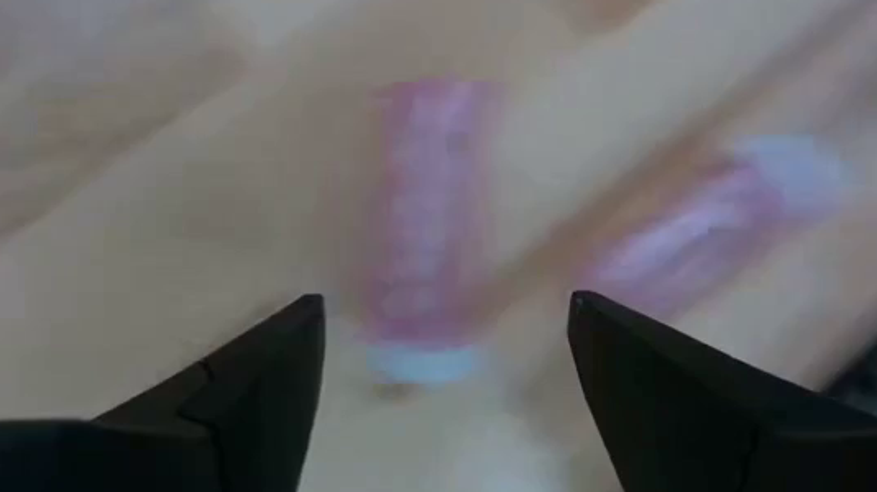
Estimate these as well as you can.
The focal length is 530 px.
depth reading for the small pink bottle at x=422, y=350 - 13.6 cm.
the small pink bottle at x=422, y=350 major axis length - 7.6 cm.
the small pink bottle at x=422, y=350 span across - 2.6 cm.
